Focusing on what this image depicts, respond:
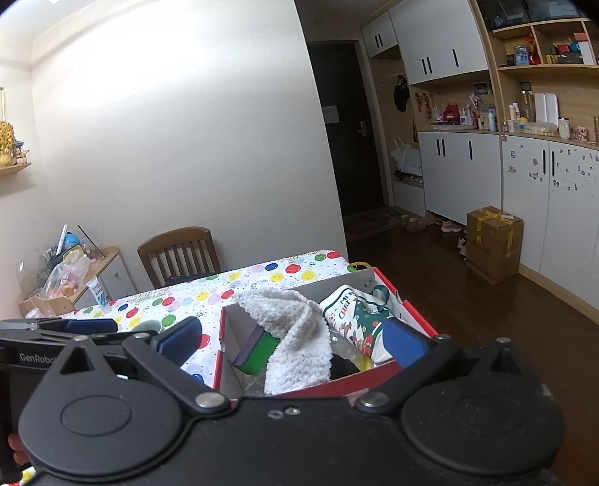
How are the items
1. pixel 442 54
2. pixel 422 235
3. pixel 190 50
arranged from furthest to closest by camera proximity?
pixel 422 235
pixel 442 54
pixel 190 50

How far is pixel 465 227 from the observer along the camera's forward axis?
7.068 ft

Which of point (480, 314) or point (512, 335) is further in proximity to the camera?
point (480, 314)

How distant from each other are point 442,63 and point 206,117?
183.4 centimetres

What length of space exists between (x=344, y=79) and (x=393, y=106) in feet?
2.140

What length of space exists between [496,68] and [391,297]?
1927 millimetres

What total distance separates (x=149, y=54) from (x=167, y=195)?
82.3 cm

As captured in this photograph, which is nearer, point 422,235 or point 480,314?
point 480,314

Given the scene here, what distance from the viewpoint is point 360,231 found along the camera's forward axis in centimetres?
281.3

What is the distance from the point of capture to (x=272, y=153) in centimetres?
139.4

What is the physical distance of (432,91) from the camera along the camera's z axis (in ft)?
6.994

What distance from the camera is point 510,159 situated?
136.6 cm

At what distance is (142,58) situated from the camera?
3.425ft

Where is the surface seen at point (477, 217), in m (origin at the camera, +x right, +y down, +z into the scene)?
(1.244, -0.259, 1.588)

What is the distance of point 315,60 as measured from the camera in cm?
254.7

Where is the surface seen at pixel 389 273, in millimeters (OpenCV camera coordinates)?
(731, 137, 2045)

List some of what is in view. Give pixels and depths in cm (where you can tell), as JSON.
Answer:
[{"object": "Christmas-print cloth", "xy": [356, 310], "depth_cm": 35.4}, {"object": "red cardboard box", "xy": [416, 314], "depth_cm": 34.1}, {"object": "white fluffy towel", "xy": [296, 329], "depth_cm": 34.8}, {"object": "purple-and-green sponge", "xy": [258, 350], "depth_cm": 36.4}, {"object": "pale green cup", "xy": [146, 326]}]

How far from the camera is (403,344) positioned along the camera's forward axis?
0.105 metres
